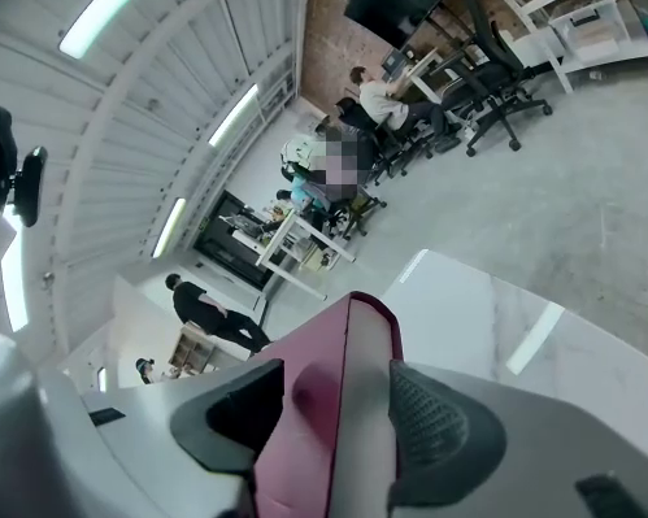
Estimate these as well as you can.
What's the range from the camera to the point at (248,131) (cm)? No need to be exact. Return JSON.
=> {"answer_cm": 404}
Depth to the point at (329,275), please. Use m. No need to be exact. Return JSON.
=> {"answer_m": 2.33}
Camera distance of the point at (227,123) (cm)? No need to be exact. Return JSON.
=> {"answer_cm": 270}
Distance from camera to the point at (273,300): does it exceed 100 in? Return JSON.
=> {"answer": true}
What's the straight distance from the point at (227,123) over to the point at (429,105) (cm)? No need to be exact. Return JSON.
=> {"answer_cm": 298}
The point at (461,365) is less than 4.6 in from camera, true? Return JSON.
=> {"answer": false}
